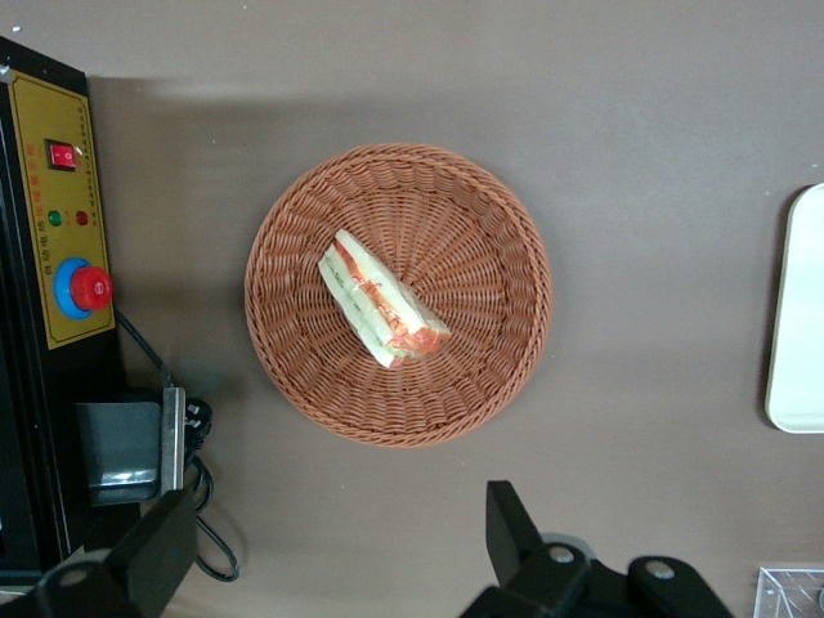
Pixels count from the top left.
Side to side, the width of the woven basket located at (x=439, y=219) is about 11.5 inches.
The image puts the woven basket located at (x=439, y=219) at a depth of 19.7 inches.
